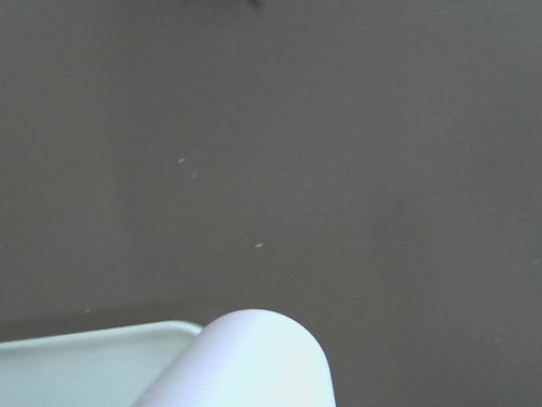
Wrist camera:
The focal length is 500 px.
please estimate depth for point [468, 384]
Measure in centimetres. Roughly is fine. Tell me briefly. Around 24 cm.
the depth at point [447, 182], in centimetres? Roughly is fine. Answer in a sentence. I'd say 24 cm.
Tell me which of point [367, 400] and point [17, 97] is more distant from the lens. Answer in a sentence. Point [17, 97] sits farther back.
